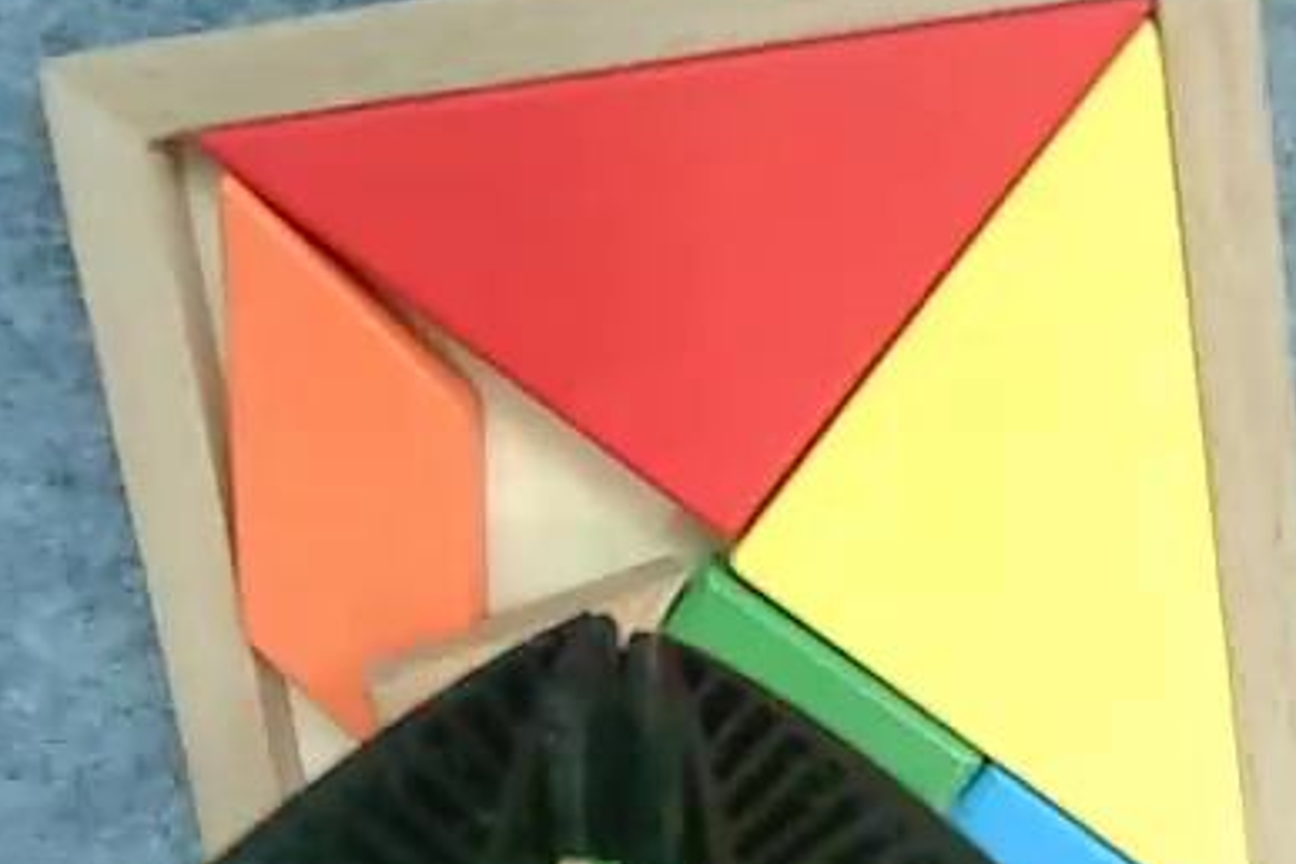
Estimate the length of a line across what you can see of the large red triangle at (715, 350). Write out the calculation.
Physical size: about 4.8 cm
Edges: (673, 63), (741, 527)
Size in pixels = sqrt((741 - 673)^2 + (527 - 63)^2) = 469 px
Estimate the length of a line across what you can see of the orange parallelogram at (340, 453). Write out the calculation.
Physical size: about 2.7 cm
Edges: (230, 457), (484, 450)
Size in pixels = sqrt((484 - 230)^2 + (457 - 450)^2) = 254 px
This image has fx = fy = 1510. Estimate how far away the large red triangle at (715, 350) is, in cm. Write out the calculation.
Depth = focal length * physical size / size in pixels = 1510 * 4.8 / 469 = 15.5 cm
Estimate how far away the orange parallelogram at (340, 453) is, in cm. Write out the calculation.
Depth = focal length * physical size / size in pixels = 1510 * 2.7 / 254 = 16.1 cm
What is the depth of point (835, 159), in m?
0.150
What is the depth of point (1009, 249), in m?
0.151
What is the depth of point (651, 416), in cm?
15.5
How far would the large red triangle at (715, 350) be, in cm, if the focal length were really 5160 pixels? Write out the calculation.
Depth = focal length * physical size / size in pixels = 5160 * 4.8 / 469 = 52.8 cm
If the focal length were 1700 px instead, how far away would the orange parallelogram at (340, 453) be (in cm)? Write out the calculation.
Depth = focal length * physical size / size in pixels = 1700 * 2.7 / 254 = 18.1 cm
